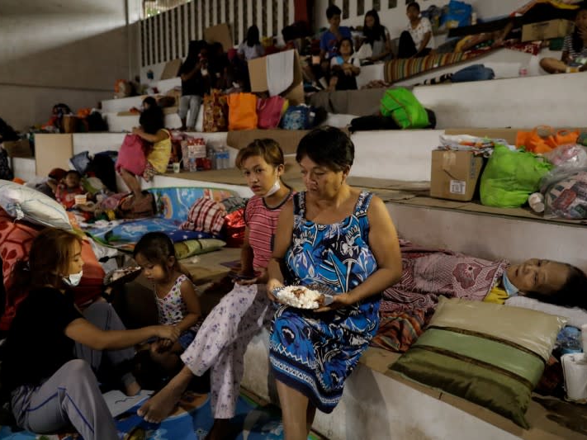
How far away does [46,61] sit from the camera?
1092 centimetres

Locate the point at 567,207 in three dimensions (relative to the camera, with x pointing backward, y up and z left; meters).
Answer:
(-2.48, 0.06, -1.41)

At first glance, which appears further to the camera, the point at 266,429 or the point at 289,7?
the point at 289,7

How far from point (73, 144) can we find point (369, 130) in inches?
213

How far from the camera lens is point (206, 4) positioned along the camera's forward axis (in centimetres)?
1055

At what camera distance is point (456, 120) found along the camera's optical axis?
4.38 m

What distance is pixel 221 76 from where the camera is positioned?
24.4 feet

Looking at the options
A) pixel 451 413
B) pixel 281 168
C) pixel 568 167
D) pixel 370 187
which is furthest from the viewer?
pixel 370 187

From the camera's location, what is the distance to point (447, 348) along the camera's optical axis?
5.57ft

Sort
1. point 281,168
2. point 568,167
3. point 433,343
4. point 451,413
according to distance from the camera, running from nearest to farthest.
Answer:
point 451,413 < point 433,343 < point 281,168 < point 568,167

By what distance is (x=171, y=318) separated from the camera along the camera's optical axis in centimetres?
239

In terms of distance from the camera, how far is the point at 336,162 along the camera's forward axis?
1.62 meters

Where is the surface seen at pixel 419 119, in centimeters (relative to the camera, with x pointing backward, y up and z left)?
(-429, 89, -112)

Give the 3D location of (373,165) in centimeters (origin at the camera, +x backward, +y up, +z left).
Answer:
(-443, 50, -73)

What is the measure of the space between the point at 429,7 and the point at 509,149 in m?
3.86

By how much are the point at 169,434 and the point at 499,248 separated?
1.83 m

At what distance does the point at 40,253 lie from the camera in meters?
1.76

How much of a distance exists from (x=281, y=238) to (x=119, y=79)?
37.9ft

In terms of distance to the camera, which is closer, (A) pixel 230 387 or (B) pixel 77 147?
(A) pixel 230 387

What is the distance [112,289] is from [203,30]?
29.0ft

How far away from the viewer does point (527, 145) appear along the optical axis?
3227 mm

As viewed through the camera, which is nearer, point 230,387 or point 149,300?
point 230,387

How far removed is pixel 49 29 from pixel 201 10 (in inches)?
133
